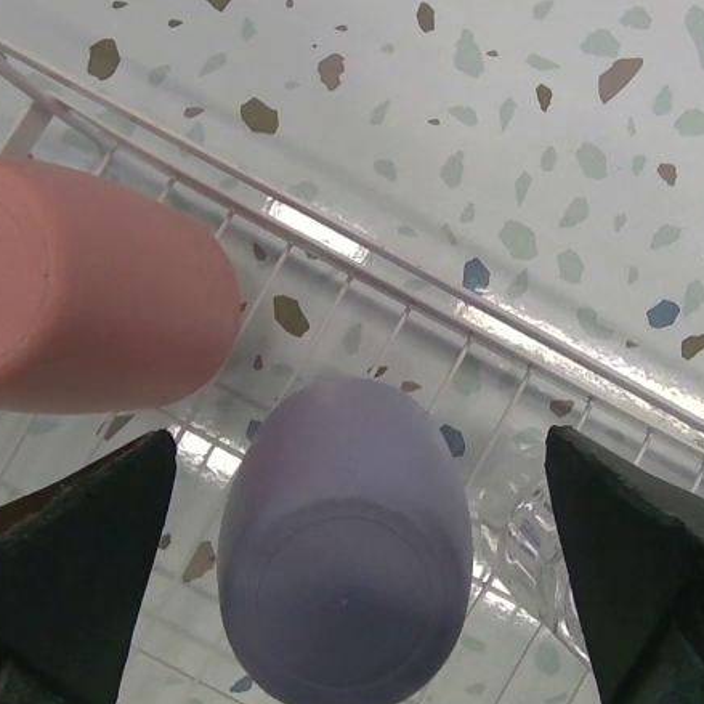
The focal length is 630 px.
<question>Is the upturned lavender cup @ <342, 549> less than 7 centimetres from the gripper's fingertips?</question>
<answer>Yes.</answer>
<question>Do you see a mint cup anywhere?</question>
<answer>No.</answer>
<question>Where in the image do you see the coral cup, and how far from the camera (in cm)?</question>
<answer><36, 284>, 13.0 centimetres</answer>
